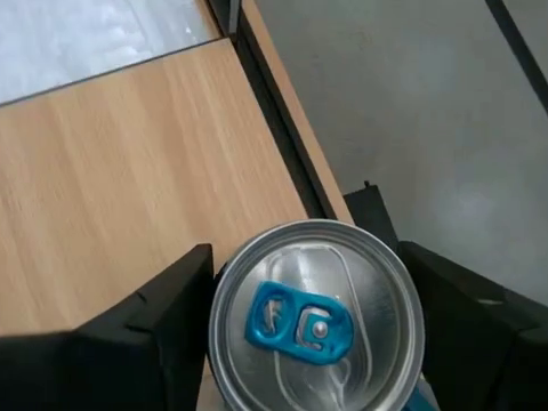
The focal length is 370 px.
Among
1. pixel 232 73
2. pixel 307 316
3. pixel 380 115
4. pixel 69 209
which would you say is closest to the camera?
pixel 307 316

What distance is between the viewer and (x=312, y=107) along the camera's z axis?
4.007ft

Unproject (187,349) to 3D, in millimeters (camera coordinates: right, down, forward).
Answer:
(-19, 32, 81)

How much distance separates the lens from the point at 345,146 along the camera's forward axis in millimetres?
1217

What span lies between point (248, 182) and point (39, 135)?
122 mm

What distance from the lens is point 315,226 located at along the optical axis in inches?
3.62

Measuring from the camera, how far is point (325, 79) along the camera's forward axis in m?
1.246

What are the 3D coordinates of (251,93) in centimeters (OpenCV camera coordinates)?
(-1.4, -7.0, 23.0)

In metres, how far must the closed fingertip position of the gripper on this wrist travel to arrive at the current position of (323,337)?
0.027

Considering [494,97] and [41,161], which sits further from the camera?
[494,97]

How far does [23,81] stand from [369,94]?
3.795 feet

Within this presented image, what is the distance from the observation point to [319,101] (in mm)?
1229

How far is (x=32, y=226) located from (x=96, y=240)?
1.37 inches

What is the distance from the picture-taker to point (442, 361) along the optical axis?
85 mm

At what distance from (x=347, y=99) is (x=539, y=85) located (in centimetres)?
76.2

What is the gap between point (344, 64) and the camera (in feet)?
4.154

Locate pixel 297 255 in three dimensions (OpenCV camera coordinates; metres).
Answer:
(0.006, 0.012, 0.090)

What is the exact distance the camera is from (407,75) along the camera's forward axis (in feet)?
4.249

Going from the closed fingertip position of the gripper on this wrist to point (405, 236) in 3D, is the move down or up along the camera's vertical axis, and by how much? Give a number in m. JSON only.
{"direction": "down", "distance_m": 0.083}

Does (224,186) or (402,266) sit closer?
(402,266)

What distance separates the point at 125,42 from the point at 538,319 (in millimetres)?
302

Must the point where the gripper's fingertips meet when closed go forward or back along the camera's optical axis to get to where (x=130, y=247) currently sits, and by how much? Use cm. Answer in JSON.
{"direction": "forward", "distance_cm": 9.7}

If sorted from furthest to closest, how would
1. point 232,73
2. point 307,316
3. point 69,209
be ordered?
1. point 232,73
2. point 69,209
3. point 307,316

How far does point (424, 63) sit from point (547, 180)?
608mm

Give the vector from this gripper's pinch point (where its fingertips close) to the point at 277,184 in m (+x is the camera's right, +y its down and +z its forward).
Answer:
(-0.008, -0.031, 0.114)

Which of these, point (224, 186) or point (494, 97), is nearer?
point (224, 186)

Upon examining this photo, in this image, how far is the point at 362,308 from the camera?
0.293 ft
